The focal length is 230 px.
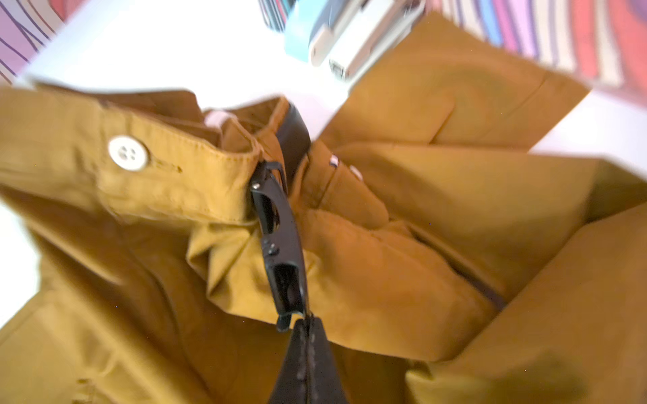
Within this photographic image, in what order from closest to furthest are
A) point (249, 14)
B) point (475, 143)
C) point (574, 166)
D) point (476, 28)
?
point (574, 166) → point (475, 143) → point (476, 28) → point (249, 14)

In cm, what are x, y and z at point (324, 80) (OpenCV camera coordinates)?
(1.5, -14.0, 28.1)

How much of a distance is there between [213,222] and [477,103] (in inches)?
10.58

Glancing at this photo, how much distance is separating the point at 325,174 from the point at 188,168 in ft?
0.328

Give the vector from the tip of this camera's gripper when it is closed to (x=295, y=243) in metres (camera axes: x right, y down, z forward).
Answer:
(-0.008, -0.034, 0.000)

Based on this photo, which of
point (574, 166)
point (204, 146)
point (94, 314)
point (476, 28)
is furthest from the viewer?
point (476, 28)

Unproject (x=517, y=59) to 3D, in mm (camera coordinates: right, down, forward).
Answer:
(219, -142, 241)

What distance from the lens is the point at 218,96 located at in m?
0.300

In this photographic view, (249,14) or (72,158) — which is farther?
(249,14)

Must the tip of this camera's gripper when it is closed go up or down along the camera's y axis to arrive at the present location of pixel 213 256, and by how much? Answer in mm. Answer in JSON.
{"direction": "up", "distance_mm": 18}

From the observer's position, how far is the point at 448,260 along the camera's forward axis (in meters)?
0.174

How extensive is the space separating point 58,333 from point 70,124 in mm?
108

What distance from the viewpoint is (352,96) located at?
9.74 inches

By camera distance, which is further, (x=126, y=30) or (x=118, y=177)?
(x=126, y=30)

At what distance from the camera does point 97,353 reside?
0.127 meters

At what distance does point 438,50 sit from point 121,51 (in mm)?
459

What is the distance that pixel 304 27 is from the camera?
0.812 feet

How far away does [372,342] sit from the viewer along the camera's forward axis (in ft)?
0.451

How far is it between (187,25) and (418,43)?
0.337 meters

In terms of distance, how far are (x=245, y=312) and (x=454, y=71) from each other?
0.293m

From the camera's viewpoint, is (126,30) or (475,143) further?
(126,30)

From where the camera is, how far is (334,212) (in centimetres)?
17.8

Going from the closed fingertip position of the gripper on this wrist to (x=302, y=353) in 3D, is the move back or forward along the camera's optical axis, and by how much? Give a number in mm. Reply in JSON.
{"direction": "back", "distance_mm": 23}

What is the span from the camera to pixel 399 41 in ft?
0.919

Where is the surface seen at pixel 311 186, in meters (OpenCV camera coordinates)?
(-0.001, -0.011, 0.177)

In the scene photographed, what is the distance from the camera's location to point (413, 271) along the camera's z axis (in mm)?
152

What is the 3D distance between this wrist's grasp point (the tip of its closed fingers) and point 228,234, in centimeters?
7.3
